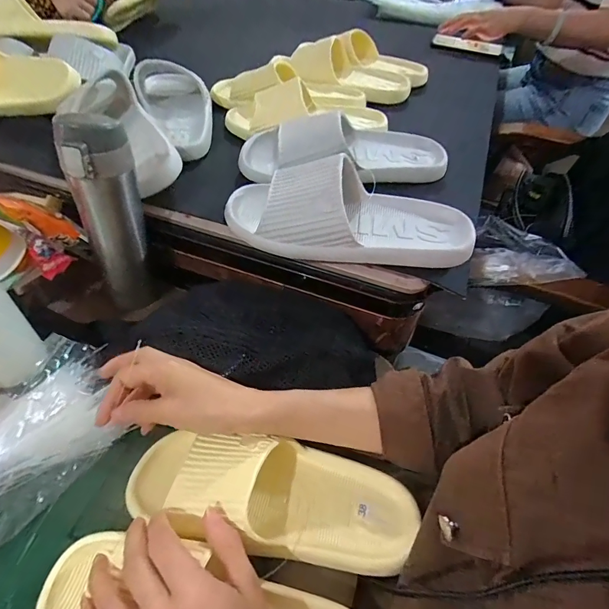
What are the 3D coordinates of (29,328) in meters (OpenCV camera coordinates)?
(-0.294, 0.025, 0.421)

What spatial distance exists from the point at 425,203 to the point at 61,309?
1.554 ft

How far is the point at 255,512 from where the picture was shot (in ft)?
1.108

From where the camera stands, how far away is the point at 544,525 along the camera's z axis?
0.214 metres

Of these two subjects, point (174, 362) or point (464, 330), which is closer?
point (174, 362)

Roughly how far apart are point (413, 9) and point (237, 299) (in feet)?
3.069

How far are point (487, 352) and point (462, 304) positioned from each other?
11.6 cm

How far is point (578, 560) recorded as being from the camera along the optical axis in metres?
0.201

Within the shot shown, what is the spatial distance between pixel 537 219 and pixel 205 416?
0.868 meters

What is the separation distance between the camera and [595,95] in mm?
1116

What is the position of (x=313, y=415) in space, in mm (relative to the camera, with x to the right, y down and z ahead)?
(8, 97, 344)

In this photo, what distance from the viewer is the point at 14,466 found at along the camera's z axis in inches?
13.79

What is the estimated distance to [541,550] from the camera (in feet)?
0.698

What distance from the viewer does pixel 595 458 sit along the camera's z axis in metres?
0.205

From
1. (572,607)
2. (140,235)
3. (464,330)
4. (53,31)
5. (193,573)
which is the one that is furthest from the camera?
(464,330)

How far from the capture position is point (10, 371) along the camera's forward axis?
0.401 m

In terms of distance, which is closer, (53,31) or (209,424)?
(209,424)

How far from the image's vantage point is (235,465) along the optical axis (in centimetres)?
32.2

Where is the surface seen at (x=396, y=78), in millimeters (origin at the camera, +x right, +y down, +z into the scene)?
(169, -415, 724)

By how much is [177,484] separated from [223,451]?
4.3cm

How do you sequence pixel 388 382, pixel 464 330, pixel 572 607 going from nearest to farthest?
1. pixel 572 607
2. pixel 388 382
3. pixel 464 330

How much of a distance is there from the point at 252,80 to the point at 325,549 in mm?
634

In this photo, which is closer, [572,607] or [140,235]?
[572,607]
